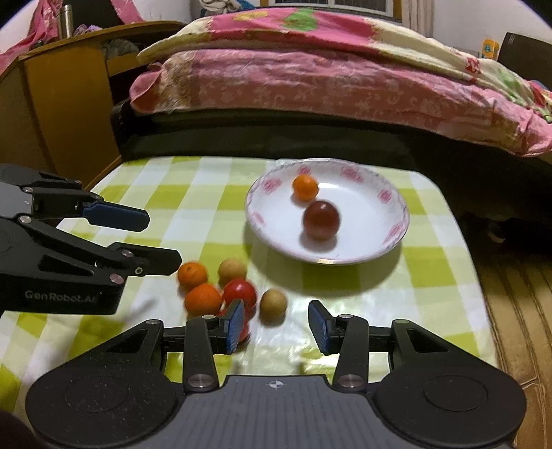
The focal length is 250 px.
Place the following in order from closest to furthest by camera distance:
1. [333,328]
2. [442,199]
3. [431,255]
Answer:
1. [333,328]
2. [431,255]
3. [442,199]

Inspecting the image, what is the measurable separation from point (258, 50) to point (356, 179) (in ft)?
0.875

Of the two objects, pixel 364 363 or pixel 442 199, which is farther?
pixel 442 199

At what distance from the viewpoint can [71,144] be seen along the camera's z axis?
534 millimetres

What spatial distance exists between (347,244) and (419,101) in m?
0.285

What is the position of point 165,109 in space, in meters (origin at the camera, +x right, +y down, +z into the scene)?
(-0.188, -0.225, 0.357)

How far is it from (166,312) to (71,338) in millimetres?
114

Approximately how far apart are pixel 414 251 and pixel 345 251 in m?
0.083

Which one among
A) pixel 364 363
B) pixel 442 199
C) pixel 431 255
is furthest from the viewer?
pixel 442 199

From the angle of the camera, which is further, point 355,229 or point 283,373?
point 355,229

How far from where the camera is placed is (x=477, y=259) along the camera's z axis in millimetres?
563

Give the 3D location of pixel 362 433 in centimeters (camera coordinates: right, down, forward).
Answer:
(1.6, 3.6, 3.7)

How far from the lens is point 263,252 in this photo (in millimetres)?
267

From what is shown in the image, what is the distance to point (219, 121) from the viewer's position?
386mm

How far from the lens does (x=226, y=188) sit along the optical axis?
1.136ft

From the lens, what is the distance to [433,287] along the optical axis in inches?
8.71

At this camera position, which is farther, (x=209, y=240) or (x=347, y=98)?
(x=347, y=98)

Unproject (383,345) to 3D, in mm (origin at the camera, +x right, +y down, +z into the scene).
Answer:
(40, 38, 85)

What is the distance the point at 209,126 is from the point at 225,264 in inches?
10.52

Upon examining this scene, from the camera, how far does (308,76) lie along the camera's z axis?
324mm

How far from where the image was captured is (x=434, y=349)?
64 mm

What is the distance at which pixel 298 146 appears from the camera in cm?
39.3
